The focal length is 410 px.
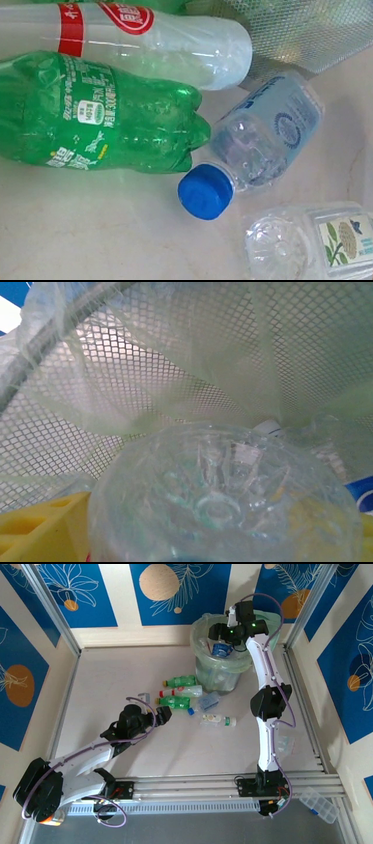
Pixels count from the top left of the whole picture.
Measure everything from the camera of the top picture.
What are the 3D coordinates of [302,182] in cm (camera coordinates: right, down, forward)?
(10.5, 3.9, 37.7)

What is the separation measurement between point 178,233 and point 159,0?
16.5 cm

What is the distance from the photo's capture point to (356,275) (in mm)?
270

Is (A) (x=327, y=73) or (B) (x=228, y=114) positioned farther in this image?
(A) (x=327, y=73)

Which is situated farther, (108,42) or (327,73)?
(327,73)

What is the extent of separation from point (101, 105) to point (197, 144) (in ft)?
0.236

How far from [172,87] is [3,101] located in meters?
0.097

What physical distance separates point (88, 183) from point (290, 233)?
129 mm

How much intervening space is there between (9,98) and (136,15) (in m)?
0.104

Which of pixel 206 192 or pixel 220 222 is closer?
pixel 206 192

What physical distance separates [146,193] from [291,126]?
11.8 cm

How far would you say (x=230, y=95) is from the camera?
0.363 m

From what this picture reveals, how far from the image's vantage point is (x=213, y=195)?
246mm

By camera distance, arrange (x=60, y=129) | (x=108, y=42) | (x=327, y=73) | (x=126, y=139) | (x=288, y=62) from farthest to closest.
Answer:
(x=327, y=73), (x=288, y=62), (x=108, y=42), (x=126, y=139), (x=60, y=129)

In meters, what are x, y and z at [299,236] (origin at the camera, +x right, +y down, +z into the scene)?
(0.070, 0.059, 0.255)

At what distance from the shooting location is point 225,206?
254mm

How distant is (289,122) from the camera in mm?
301

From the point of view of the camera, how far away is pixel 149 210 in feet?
0.865

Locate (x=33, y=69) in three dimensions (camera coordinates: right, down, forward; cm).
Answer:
(-7.2, -3.3, 19.0)

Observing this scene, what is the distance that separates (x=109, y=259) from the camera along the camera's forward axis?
233 millimetres

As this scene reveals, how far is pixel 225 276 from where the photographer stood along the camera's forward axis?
27.9cm

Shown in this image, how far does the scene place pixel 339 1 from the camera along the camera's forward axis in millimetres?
279

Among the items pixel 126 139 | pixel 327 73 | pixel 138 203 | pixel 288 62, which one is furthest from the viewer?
pixel 327 73
